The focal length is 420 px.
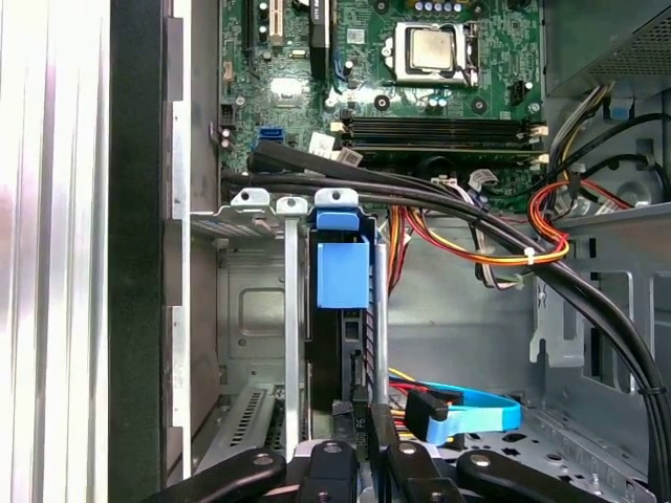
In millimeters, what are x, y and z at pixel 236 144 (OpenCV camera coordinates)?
(-73, -83, 305)

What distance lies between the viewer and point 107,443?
0.144m

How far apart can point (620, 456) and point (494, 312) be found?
0.408 ft

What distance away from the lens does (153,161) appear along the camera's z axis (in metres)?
0.147

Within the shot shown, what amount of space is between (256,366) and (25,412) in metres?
0.178

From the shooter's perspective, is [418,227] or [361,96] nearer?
[418,227]

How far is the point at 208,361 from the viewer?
275 millimetres

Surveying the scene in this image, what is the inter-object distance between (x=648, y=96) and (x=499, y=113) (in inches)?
4.93

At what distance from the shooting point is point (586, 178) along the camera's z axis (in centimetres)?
32.8

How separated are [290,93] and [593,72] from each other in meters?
0.217

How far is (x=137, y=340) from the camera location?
145 millimetres

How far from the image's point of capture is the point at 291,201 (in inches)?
6.60

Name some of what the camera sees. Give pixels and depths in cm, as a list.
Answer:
- motherboard (419,63): 30.8 cm
- disk (343,275): 16.6 cm

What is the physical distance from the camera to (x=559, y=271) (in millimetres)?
230

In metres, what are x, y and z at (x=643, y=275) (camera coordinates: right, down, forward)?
(0.166, 0.010, 0.222)

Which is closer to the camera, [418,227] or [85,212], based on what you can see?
[418,227]

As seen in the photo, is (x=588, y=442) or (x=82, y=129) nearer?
(x=588, y=442)

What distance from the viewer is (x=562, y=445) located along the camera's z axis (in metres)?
0.240
